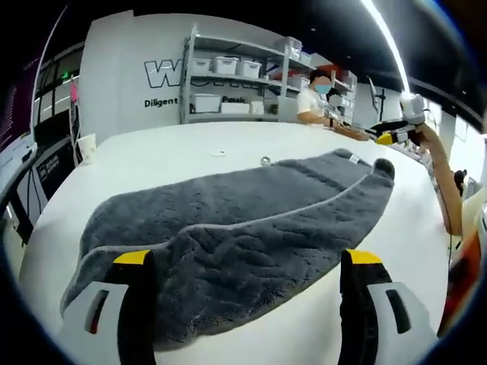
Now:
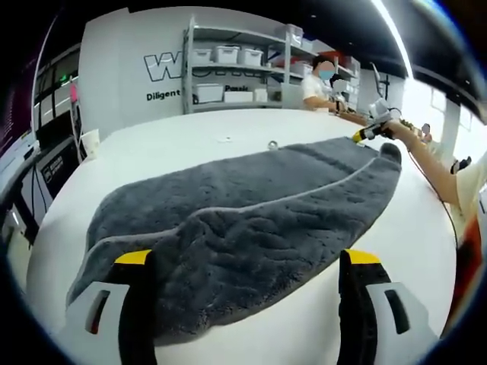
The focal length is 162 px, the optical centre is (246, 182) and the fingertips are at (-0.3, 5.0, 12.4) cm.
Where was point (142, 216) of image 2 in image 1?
[134, 227]
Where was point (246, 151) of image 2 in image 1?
[238, 167]
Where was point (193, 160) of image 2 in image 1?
[187, 171]
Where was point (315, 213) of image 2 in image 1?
[301, 232]
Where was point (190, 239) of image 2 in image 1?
[180, 254]
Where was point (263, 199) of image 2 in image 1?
[252, 217]
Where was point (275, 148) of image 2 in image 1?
[268, 164]
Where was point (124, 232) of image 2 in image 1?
[117, 242]
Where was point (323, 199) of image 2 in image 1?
[311, 218]
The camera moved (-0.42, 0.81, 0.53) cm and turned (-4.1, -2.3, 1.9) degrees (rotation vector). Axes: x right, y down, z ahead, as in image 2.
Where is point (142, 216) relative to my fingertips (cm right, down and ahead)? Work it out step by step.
Same point in image 1: (134, 227)
Lens distortion: too large to triangulate
Estimated depth ~ 15.4 cm
Right of the camera ~ -11.9 cm
Down from the camera ~ 3.8 cm
From the fingertips = (right, down, depth) - fingertips = (-11.9, 3.8, 15.4) - (-0.3, 5.0, 12.4) = (-11.6, -1.2, 3.0) cm
Between the fingers? no
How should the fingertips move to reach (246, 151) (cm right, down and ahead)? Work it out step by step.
Same point in image 1: (238, 167)
Lens distortion: small
With the camera's turn undone = (238, 167) rotated by (4.1, 2.3, -1.9) degrees = (244, 155)
Shift in y = 155 - 151 = 4 px, too small to triangulate
Estimated depth ~ 33.6 cm
Right of the camera = (x - centre x) * depth / focal length = (246 - 246) * 33.6 / 162 = 0.0 cm
Down from the camera = (y - centre y) * depth / focal length = (151 - 182) * 33.6 / 162 = -6.4 cm
From the fingertips = (right, down, depth) - fingertips = (0.0, -6.4, 33.6) - (-0.3, 5.0, 12.4) = (0.3, -11.4, 21.2) cm
Between the fingers? no
